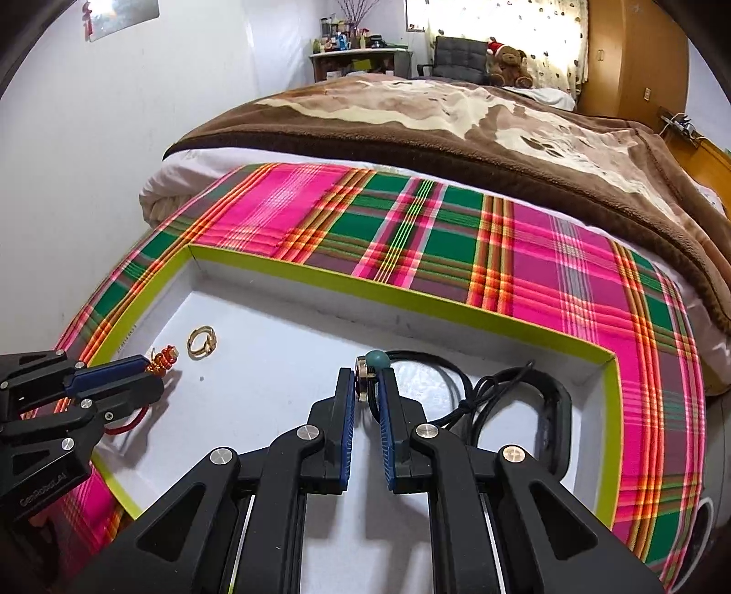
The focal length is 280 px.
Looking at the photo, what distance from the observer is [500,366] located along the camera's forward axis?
12.8 centimetres

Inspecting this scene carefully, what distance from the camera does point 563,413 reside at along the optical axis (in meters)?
0.098

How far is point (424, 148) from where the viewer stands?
353 mm

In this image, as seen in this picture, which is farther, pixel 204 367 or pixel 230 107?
pixel 230 107

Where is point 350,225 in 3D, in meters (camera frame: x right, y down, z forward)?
(-0.010, -0.064, 0.218)

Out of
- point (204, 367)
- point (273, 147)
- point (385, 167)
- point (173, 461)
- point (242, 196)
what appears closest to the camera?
point (173, 461)

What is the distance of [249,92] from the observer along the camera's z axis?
50.70 inches

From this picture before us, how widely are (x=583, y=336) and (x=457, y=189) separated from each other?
0.175 meters

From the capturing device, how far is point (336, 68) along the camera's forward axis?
1712 mm

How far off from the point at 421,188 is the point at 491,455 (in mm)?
239

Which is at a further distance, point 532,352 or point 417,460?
point 532,352

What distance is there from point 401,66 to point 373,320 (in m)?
2.362

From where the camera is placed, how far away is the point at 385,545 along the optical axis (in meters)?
0.086

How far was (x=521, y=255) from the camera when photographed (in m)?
0.189

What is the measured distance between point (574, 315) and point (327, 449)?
0.177 meters

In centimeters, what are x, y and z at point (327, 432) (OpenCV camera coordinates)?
(-1.1, 3.8, 7.9)

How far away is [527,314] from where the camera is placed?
6.13 inches
